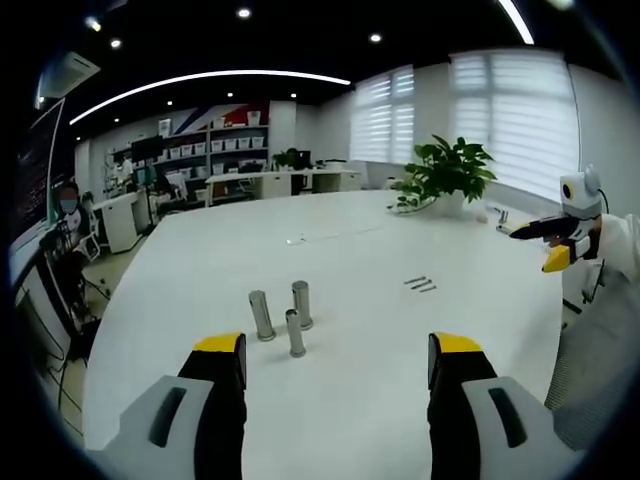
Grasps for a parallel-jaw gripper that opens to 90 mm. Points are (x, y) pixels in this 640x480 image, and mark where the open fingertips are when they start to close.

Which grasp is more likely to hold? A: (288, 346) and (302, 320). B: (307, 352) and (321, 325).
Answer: A

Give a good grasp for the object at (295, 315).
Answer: [[278, 335], [310, 332]]

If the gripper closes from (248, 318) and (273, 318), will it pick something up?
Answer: Yes

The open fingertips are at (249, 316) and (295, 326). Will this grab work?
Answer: No

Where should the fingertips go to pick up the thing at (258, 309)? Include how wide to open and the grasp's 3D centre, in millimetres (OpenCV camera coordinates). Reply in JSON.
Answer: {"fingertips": [[244, 318], [277, 312]], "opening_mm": 41, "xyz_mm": [-85, 83, 228]}

